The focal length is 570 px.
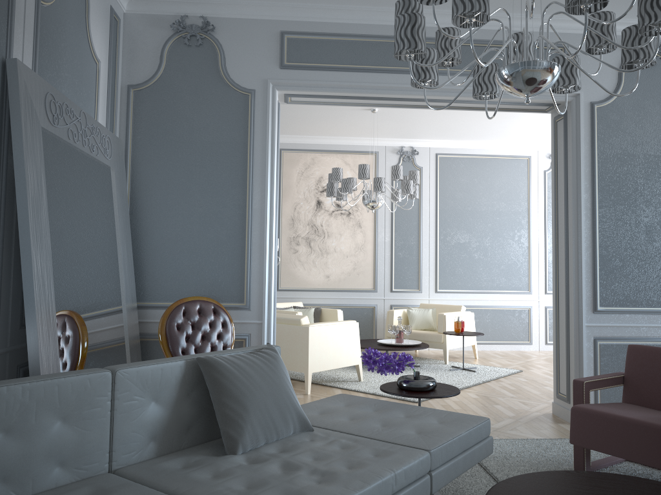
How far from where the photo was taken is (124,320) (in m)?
3.32

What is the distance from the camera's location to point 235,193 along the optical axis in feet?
12.2

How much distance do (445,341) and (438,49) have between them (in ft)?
14.1

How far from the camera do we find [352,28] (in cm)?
384

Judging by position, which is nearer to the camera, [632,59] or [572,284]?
[632,59]

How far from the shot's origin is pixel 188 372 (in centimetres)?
202

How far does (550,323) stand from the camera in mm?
7538

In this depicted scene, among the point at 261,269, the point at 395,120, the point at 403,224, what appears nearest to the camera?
the point at 261,269

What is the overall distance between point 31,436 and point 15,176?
1042 millimetres

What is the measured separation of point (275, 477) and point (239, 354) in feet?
1.99

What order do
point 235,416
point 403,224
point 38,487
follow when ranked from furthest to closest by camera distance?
point 403,224, point 235,416, point 38,487

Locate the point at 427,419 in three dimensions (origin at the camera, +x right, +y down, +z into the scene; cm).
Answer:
(41, 78, 245)

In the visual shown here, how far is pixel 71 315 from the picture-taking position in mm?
2533

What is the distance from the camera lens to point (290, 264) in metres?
7.34

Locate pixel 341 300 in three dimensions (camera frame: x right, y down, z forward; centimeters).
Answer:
(14, 81, 736)

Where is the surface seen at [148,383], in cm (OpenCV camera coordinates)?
(-60, 48, 189)

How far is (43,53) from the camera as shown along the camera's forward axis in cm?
254

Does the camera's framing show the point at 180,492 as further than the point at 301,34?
No

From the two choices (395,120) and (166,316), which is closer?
(166,316)

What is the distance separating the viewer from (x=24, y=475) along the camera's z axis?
156cm

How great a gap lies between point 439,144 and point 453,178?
0.50 metres

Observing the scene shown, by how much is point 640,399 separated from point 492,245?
15.4 feet

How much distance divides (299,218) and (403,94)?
3716mm
